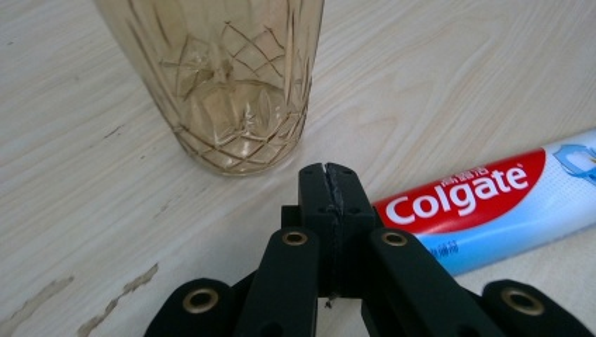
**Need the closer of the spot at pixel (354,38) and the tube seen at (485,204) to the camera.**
the tube seen at (485,204)

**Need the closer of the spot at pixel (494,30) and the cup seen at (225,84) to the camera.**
the cup seen at (225,84)

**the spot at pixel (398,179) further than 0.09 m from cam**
Yep.

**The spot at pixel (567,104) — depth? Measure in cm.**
19.3 cm.

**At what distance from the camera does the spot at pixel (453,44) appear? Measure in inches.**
About 8.5 in from the camera.

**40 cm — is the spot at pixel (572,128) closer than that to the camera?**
Yep.

